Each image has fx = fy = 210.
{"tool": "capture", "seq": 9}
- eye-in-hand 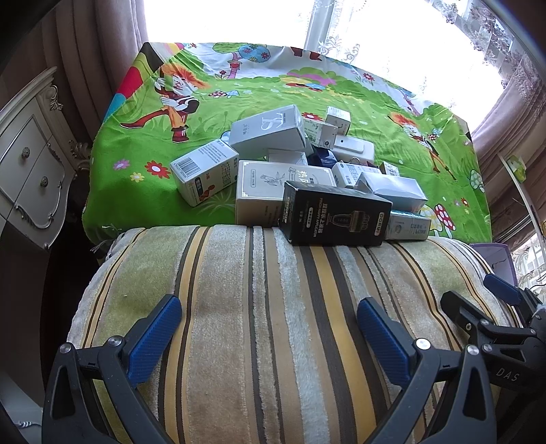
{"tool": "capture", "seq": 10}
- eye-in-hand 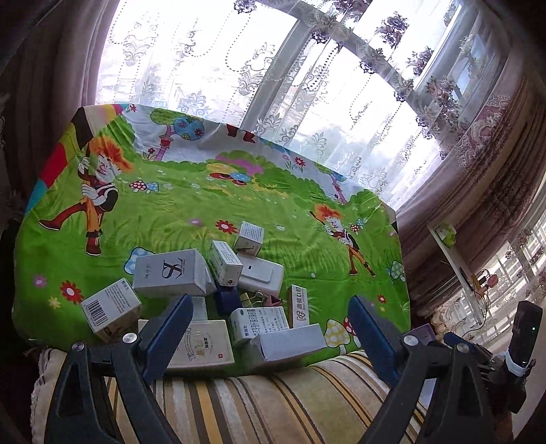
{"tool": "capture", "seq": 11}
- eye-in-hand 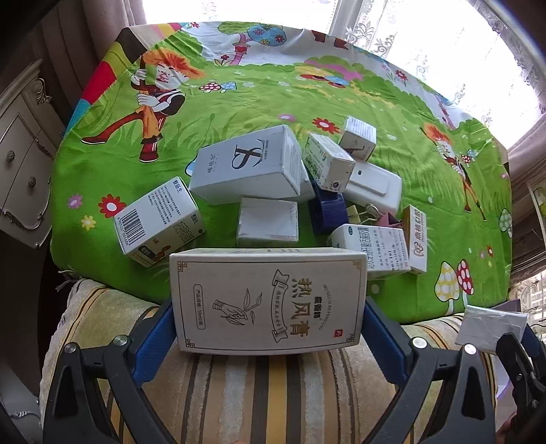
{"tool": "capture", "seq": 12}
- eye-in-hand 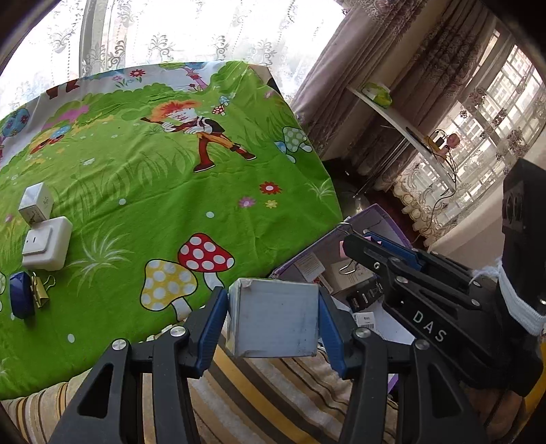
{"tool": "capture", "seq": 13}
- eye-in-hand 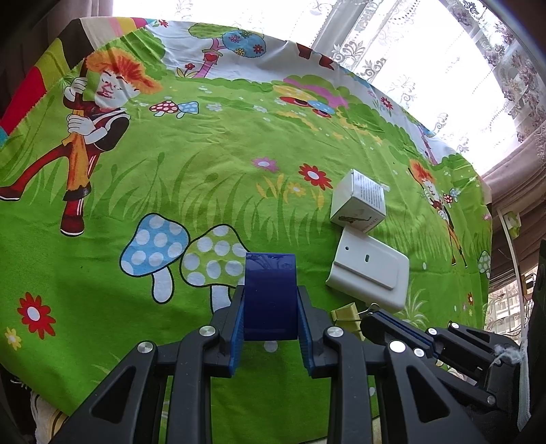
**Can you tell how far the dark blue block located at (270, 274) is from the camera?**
10.9cm

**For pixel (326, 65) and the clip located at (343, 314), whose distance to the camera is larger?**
Pixel (326, 65)

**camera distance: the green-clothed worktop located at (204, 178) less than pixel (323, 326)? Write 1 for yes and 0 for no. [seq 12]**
0

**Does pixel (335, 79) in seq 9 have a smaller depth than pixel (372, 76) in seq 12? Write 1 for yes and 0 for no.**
1

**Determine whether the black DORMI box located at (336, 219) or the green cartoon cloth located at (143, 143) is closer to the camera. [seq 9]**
The black DORMI box

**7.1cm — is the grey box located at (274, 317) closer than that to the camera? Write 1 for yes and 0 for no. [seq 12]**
0

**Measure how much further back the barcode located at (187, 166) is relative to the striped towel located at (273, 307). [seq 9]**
8.9cm

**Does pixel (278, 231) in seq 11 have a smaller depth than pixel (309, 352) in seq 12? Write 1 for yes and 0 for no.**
0

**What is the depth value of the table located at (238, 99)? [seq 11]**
26.6cm

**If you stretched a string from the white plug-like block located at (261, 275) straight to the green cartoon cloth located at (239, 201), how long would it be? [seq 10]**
20.6cm

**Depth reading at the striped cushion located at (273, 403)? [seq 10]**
15.9cm

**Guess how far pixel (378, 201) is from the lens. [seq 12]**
162.4cm

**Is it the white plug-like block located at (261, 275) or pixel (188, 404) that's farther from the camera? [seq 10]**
The white plug-like block located at (261, 275)

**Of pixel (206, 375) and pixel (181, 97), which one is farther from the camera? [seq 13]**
Pixel (181, 97)

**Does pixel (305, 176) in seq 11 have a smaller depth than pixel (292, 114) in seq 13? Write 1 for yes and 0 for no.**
1

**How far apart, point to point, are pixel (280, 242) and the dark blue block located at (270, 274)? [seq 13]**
6.1cm

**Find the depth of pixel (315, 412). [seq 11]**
8.5cm

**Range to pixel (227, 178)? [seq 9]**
22.8cm

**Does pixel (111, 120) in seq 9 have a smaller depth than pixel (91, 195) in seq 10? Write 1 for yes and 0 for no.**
1

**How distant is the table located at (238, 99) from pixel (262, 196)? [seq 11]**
21.0cm

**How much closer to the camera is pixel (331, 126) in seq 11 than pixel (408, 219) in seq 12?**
117.6cm

